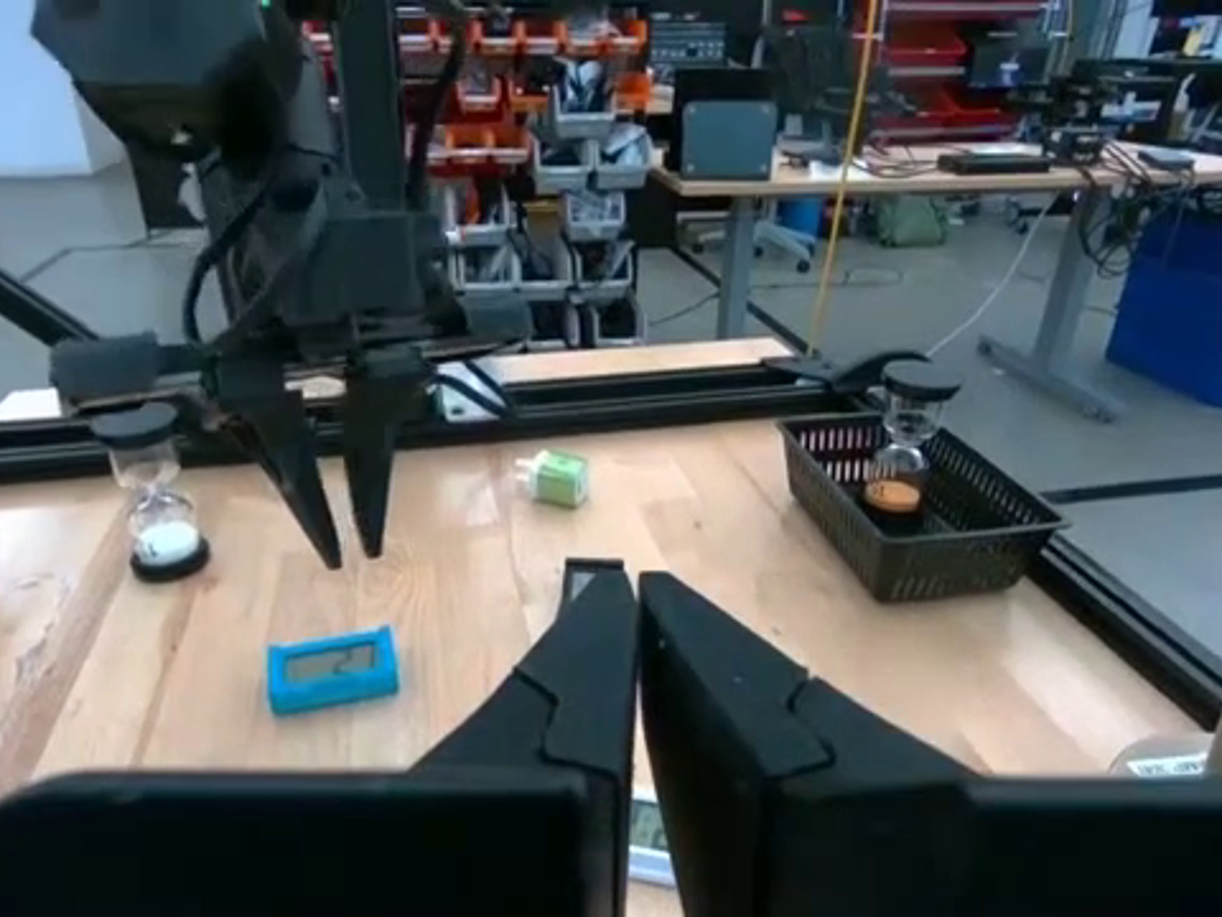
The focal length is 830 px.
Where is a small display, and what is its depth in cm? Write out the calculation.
Position in the image: (332, 668)
Opposite edges: (267, 682), (397, 660)
Size in the image = sqrt((397 - 267)^2 + (682 - 660)^2) = 132 px
True size ≈ 6.4 cm
Distance from the camera = focal length * true size / size in the image = 830 * 6.4 / 132 = 40.2 cm
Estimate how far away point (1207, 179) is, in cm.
228.9
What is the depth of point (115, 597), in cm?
48.3
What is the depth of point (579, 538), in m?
0.535
